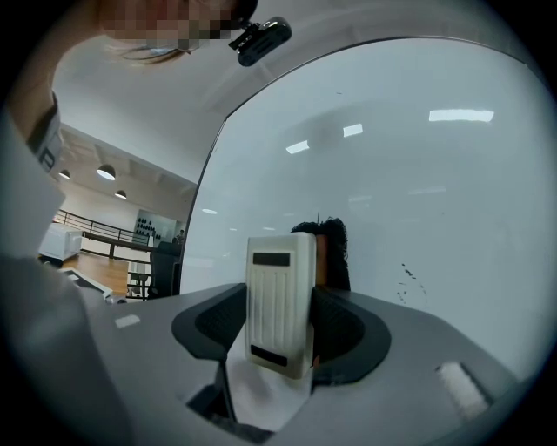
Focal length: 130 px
Assess if the spot at <373, 152> is at a larger distance from the camera than the spot at <177, 142>.
1) Yes 2) No
2
Assess if the spot at <383, 212> is at a larger distance from the camera than the spot at <211, 108>.
1) Yes 2) No
2
Assess if the spot at <167, 274> is at a larger distance from the camera than the spot at <164, 160>.
1) Yes 2) No
2
what is distance of the spot at <315, 119> to the camera
1) 0.086 meters 2) 0.253 meters 3) 0.148 meters
3
Could you tell me how far apart the spot at <315, 119> and the spot at <373, 152> really are?
1) 0.189 meters 2) 0.135 meters 3) 0.096 meters 4) 0.265 meters
3
